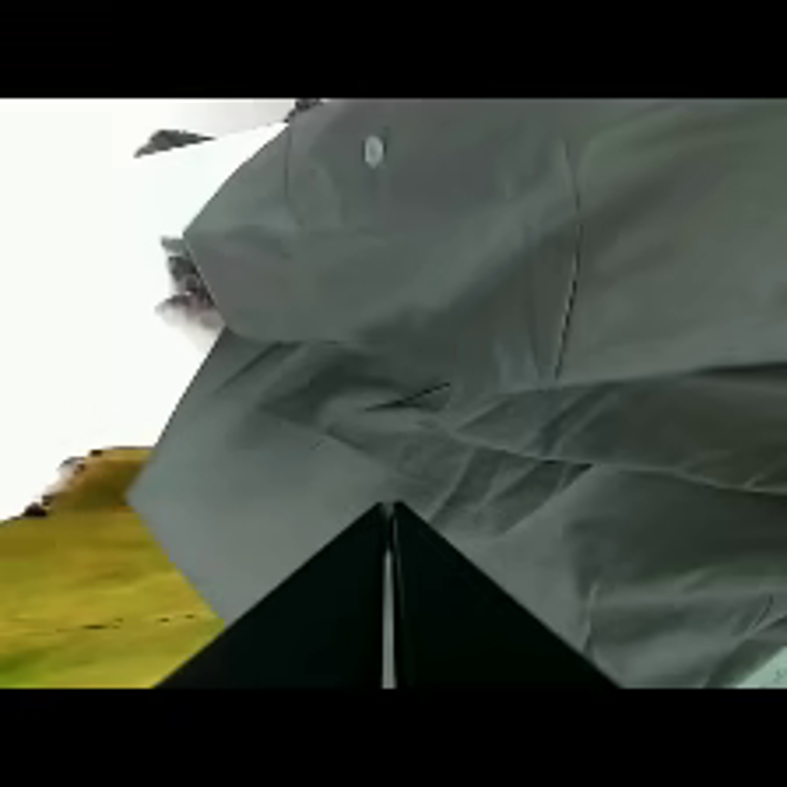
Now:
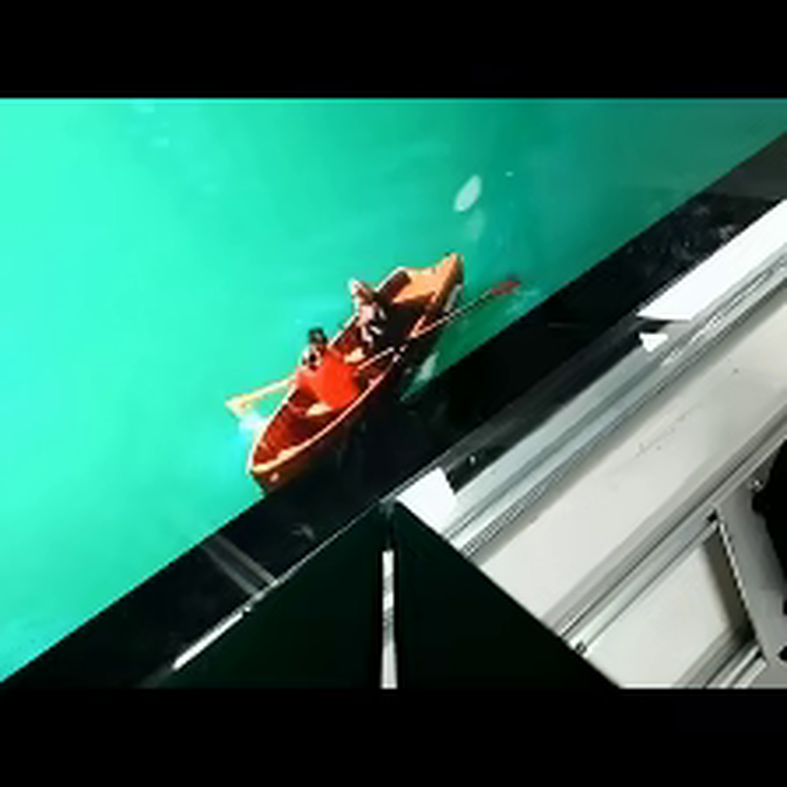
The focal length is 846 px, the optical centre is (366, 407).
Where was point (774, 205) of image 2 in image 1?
out of view
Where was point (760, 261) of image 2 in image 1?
out of view
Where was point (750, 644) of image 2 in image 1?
out of view
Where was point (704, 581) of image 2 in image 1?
out of view
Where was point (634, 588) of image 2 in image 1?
out of view
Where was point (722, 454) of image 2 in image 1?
out of view
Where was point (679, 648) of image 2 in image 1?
out of view
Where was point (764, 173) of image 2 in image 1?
out of view
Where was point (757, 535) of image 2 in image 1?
out of view
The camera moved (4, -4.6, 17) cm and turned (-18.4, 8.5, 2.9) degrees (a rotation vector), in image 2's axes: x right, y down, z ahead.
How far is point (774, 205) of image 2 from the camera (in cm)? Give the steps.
In image 1: out of view, so can't triangulate
Estimated depth ≈ 60.1 cm
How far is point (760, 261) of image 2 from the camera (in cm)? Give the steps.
In image 1: out of view, so can't triangulate
Estimated depth ≈ 60.0 cm
